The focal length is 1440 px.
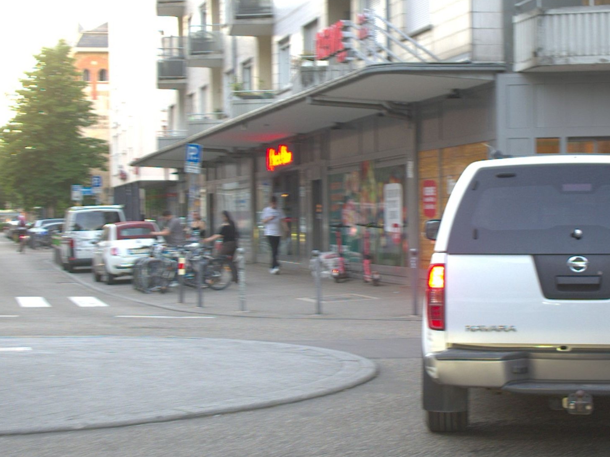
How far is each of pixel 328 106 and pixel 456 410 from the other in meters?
20.0

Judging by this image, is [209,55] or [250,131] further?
[209,55]

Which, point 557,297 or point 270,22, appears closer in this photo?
point 557,297

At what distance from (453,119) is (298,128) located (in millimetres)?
9867

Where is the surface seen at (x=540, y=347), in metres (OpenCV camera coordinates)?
(1.31, 0.66, 8.08)

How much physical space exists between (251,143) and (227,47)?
646 centimetres

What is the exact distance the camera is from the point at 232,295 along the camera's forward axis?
26890 millimetres

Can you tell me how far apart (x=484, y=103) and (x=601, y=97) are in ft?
7.17

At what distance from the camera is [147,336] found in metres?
16.4

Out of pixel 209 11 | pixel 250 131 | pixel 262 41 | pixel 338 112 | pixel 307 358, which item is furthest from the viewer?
pixel 209 11

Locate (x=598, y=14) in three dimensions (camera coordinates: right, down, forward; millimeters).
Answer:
(4324, -3134, 21355)

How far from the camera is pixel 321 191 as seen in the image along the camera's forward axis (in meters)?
35.0

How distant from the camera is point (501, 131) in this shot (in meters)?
22.9

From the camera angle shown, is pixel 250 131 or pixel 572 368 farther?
pixel 250 131

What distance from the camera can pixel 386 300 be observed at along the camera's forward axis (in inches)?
917

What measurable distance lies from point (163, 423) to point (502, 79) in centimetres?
1395

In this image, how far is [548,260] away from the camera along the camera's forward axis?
26.6 ft

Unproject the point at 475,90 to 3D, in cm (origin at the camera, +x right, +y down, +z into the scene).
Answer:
(283, -228, 2394)

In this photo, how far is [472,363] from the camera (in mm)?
8104

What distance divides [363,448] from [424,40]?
17284mm

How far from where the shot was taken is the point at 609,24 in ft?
69.8

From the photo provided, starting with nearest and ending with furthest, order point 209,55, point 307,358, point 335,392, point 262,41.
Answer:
point 335,392 < point 307,358 < point 262,41 < point 209,55

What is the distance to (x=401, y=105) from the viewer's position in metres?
26.6
